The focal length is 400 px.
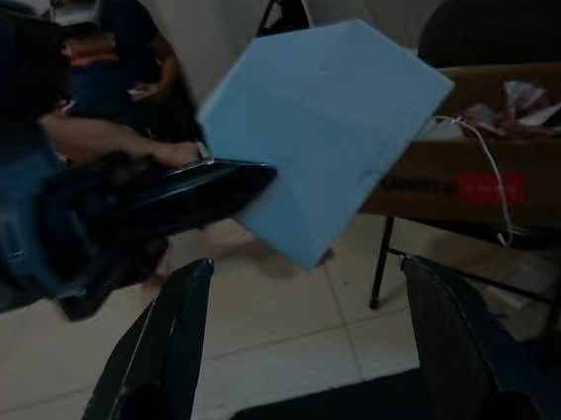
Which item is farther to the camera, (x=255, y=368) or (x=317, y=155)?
(x=255, y=368)

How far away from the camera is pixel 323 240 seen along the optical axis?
0.556 ft

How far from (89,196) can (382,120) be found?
12.2cm

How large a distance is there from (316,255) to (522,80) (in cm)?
82.5

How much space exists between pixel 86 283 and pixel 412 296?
0.132 m

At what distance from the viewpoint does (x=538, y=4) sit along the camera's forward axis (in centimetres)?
81.6

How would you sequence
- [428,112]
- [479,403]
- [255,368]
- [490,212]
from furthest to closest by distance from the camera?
[255,368], [490,212], [428,112], [479,403]

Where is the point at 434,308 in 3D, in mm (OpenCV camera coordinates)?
(35, 22, 92)

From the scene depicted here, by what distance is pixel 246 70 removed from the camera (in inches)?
6.75

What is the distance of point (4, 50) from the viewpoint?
15.3 centimetres

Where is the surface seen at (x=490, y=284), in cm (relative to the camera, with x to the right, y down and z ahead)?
(51.3, 18.2, 98.9)

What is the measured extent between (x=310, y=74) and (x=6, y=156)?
0.415ft

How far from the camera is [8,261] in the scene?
157 mm

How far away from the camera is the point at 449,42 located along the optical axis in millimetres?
896

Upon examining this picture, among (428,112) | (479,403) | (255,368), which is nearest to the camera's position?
(479,403)

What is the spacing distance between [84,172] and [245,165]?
0.065 meters

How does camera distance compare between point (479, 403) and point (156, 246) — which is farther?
point (156, 246)

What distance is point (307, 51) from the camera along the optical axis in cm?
16.6

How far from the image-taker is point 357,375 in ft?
3.045

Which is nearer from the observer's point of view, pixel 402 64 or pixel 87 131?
pixel 402 64

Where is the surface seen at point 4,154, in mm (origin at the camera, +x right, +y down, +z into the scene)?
(-110, -22, 159)

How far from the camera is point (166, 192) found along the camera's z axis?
0.166 m

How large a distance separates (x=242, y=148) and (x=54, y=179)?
77 mm
